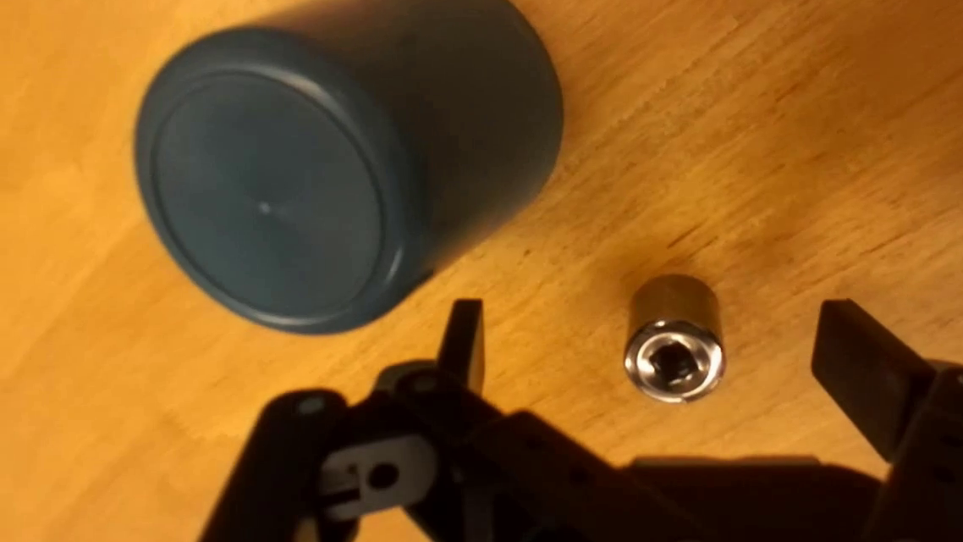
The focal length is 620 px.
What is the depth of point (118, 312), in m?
0.242
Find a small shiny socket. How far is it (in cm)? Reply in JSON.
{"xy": [674, 357], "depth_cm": 16.4}
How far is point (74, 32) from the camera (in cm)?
19.8
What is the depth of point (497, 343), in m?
0.211
